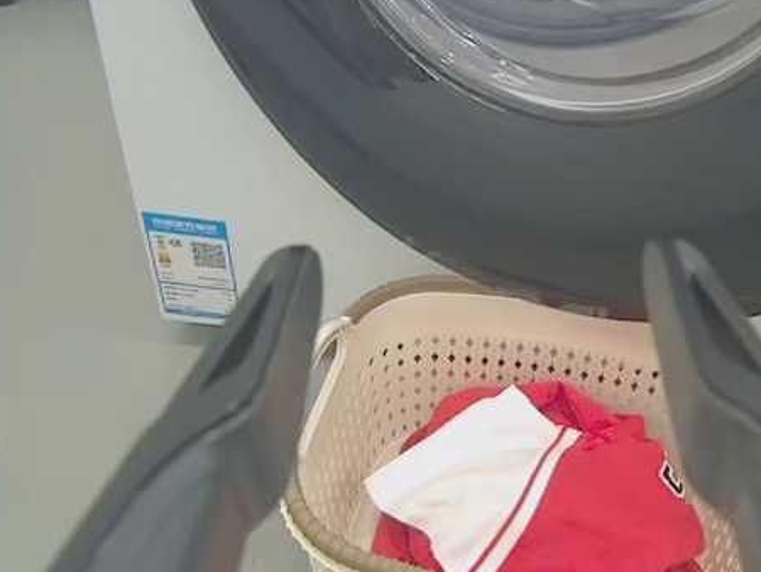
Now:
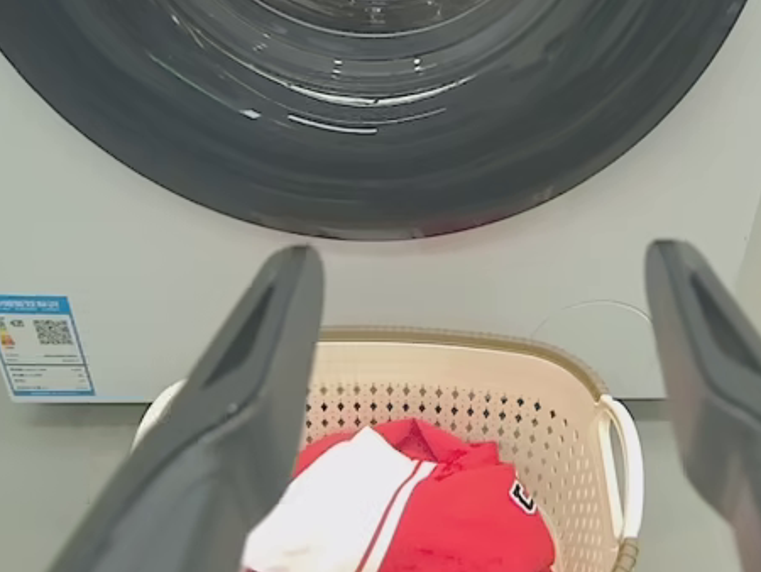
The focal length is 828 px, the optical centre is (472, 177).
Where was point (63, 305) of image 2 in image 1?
[220, 230]
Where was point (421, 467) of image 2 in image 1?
[566, 434]
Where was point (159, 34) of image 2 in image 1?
out of view
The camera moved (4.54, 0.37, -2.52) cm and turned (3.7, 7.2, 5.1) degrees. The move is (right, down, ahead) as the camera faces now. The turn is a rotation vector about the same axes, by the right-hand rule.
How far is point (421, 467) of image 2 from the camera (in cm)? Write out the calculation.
Match in image 1: (566, 434)
Lens distortion: small
Corrected for the turn = (566, 434) rotated by (-3.7, -7.2, -5.1) degrees = (488, 487)
Shift in x = 488 − 421 = 67 px
Pixels from centre = 488 − 472 = 16 px
Depth = (focal length × move right − pixels from centre × move ahead) ÷ shift = (828 × 4.54 − 16 × (-2.52)) ÷ 67 = (3759.12 − (-40.32)) ÷ 67 = 3799.44 ÷ 67 = 56.7 cm
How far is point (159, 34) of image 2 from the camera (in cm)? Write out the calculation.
Match in image 1: out of view, so can't triangulate
Depth by eye ≈ 51.6 cm
